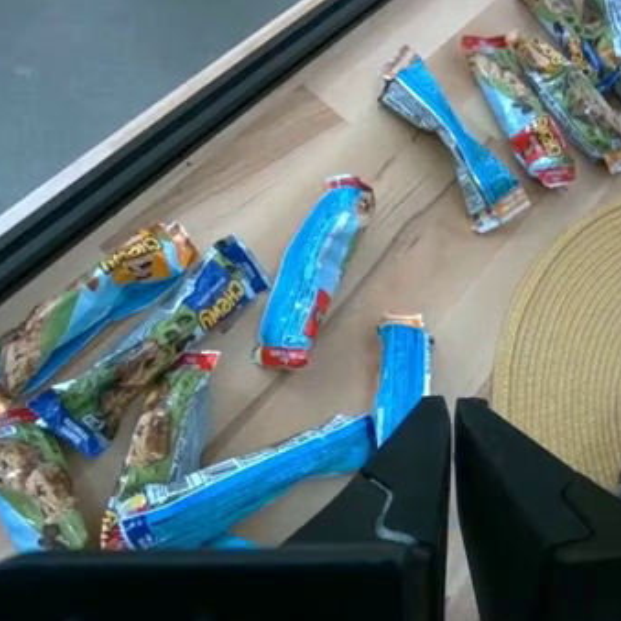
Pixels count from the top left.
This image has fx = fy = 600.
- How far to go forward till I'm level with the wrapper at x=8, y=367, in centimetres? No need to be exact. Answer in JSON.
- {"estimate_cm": 16}
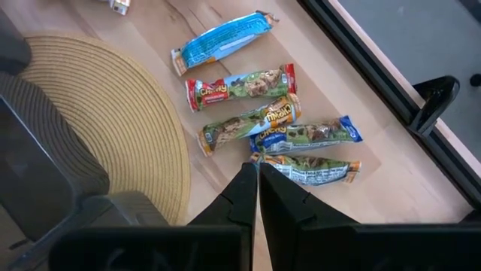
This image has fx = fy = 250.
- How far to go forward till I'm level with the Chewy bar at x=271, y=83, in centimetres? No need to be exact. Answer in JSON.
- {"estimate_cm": 20}
